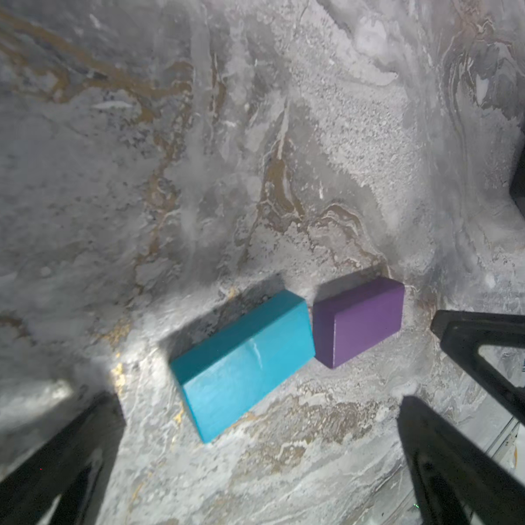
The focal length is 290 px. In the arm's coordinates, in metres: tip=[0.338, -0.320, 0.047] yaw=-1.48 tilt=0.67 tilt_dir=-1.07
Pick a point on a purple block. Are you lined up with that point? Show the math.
Purple block: at (358, 318)
Where the gripper would land if lowered vertically: (230, 382)
Offset right in the image ≈ 0.074 m
Offset up in the image ≈ 0.005 m
Image right, in the arm's axes = (cos(yaw), sin(yaw)) = (cos(-1.48), sin(-1.48)) = (0.091, -0.996)
Image up, in the arm's axes = (-sin(yaw), cos(yaw)) = (0.996, 0.091)
Move = offset right × image right + offset up × image up = 0.074 × (0.091, -0.996) + 0.005 × (0.996, 0.091) = (0.012, -0.073) m
Goal = tip + move = (0.338, -0.320) + (0.012, -0.073) = (0.350, -0.393) m
Length of the move = √(0.012² + (-0.073)²) = 0.074 m
Lined up (within 0.02 m)? 0.074 ≥ 0.02, so no
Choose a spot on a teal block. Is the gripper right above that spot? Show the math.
Teal block: at (235, 367)
Where the gripper would land if lowered vertically: (230, 382)
Offset right in the image ≈ 0.003 m
Offset up in the image ≈ 0.006 m
Image right, in the arm's axes = (cos(yaw), sin(yaw)) = (cos(-1.48), sin(-1.48)) = (0.091, -0.996)
Image up, in the arm's axes = (-sin(yaw), cos(yaw)) = (0.996, 0.091)
Move = offset right × image right + offset up × image up = 0.003 × (0.091, -0.996) + 0.006 × (0.996, 0.091) = (0.006, -0.002) m
Goal = tip + move = (0.338, -0.320) + (0.006, -0.002) = (0.344, -0.322) m
Length of the move = √(0.006² + (-0.002)²) = 0.006 m
Lined up (within 0.02 m)? 0.006 < 0.02, so yes
